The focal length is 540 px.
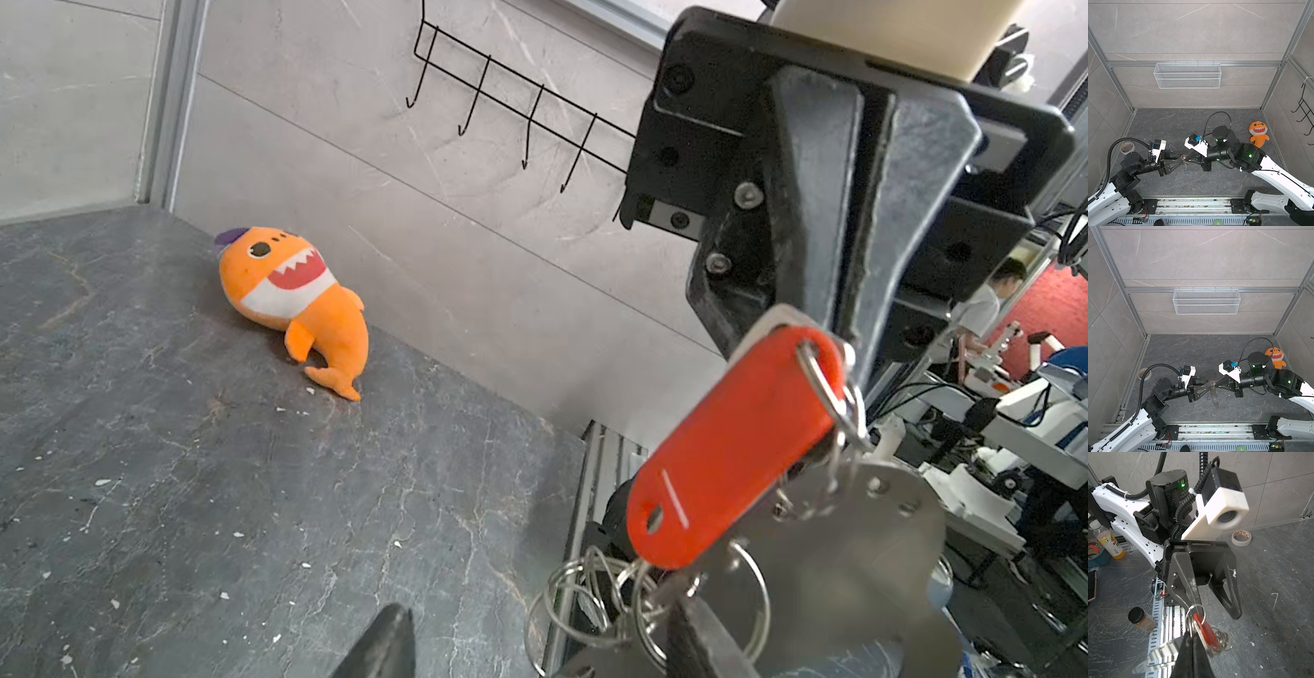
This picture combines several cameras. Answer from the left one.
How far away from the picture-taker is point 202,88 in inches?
29.98

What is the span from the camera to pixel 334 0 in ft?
2.281

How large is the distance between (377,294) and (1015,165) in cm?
78.0

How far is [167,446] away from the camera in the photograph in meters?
0.461

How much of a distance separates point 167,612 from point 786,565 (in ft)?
1.348

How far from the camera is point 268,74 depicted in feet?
2.433

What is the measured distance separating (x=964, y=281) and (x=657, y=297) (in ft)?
1.967

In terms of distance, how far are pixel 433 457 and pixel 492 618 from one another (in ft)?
0.606

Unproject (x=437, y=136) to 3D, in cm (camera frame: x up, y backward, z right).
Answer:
(25.7, -73.0, -14.5)

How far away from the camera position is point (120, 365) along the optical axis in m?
0.509

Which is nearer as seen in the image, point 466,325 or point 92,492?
point 92,492

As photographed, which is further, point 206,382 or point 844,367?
point 206,382

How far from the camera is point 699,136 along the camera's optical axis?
148 mm

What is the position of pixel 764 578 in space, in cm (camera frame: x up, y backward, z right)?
(-4.1, -10.1, 4.0)

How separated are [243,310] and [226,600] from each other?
326mm

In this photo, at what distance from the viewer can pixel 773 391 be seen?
93 mm

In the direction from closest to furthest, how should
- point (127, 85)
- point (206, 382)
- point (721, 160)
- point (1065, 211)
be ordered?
point (721, 160), point (206, 382), point (1065, 211), point (127, 85)

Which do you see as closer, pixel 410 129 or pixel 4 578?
pixel 4 578

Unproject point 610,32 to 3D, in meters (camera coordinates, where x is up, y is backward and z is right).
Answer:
(0.347, -0.648, 0.079)

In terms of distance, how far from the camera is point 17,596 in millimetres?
331

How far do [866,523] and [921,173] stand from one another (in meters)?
0.067

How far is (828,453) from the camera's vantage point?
93 millimetres

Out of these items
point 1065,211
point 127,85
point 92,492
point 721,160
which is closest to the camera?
point 721,160
